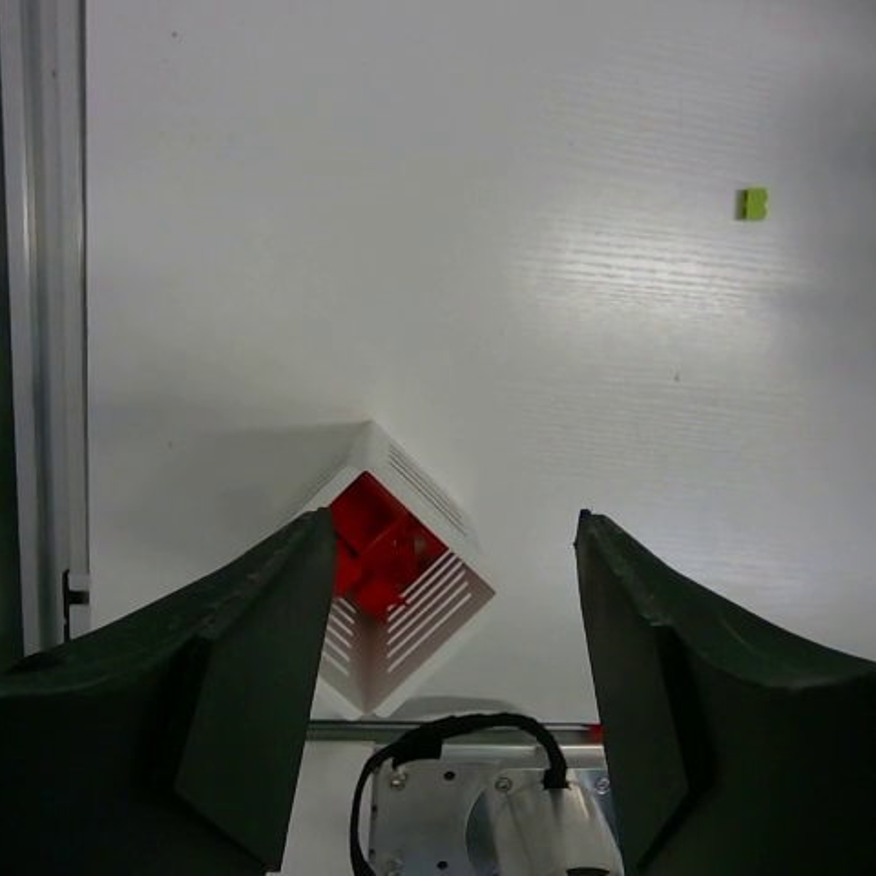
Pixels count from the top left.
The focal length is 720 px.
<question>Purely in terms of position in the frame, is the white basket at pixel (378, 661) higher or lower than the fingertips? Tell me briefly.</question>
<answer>In the frame, the white basket at pixel (378, 661) appears lower than the fingertips.</answer>
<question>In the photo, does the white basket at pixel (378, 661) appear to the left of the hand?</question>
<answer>Yes.</answer>
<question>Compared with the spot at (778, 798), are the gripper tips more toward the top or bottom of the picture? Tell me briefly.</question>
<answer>The gripper tips are closer to the top edge than the spot at (778, 798).</answer>
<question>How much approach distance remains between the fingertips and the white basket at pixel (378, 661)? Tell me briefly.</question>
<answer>5.0 centimetres in the pointing direction.</answer>
